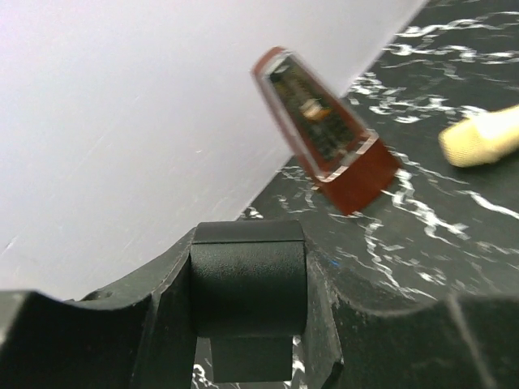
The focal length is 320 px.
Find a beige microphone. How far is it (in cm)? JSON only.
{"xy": [483, 138], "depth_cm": 29.9}
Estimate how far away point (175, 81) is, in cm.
40.8
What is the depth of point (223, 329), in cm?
11.4
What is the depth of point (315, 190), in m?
0.452
